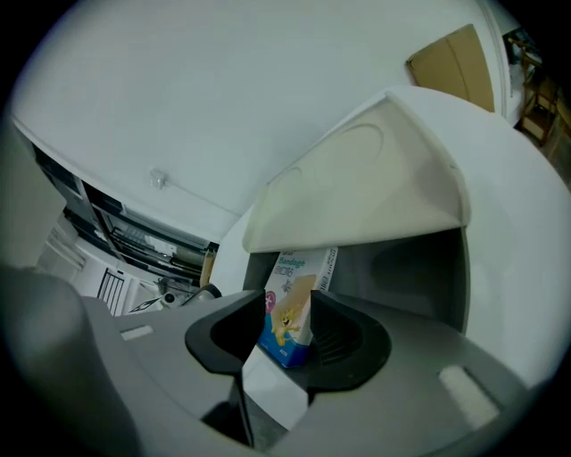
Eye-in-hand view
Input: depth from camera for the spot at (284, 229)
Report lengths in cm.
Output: 14.9
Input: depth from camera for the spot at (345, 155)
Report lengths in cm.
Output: 11.2
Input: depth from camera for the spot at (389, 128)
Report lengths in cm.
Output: 7.9
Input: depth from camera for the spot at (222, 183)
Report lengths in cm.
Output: 59.3
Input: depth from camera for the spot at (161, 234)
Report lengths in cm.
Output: 131.4
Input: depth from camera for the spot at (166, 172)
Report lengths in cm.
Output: 50.2
